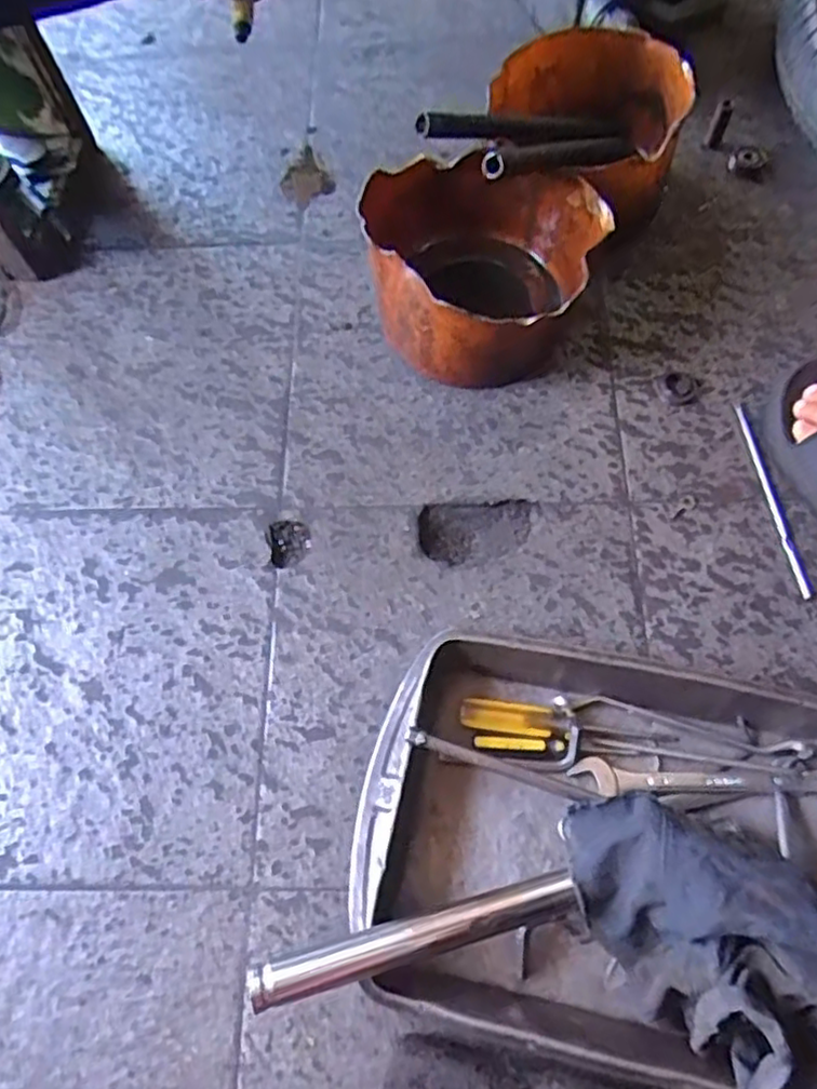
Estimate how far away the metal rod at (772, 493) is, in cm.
60.6
